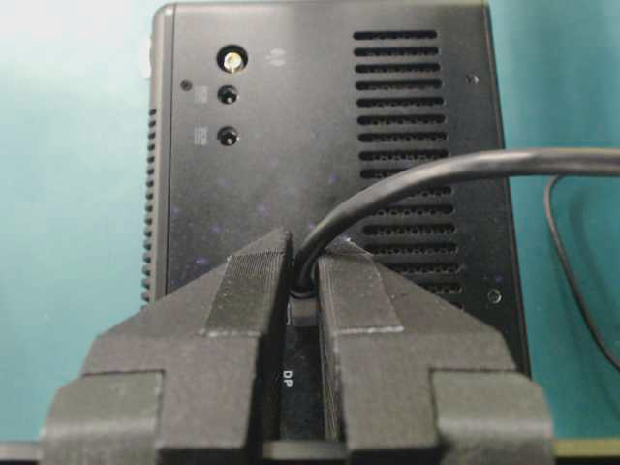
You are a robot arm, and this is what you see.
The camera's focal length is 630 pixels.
- What's the difference between how far the spot at column 16, row 353 is and how far the spot at column 500, row 313 is from the camera? No need to be exact. Spell it out.
- One hundred eighty-five millimetres
- The spot at column 101, row 17 and the spot at column 264, row 73: which one is nearer to the camera?
- The spot at column 264, row 73
- Give the depth of the spot at column 470, row 225 relative to the camera. No need to be exact. Spell it out.
- Two hundred one millimetres
- Where along the depth axis is the spot at column 38, row 233, counting from the camera? No need to be exact. Spell it out.
- Three hundred ninety-four millimetres
- Can you estimate how far the spot at column 38, row 233 is from the spot at column 500, row 313? No need to be exact. Spell it out.
- Three hundred three millimetres
- Depth to the spot at column 571, row 197, please. No need to be exact. Spell it out.
- Four hundred six millimetres
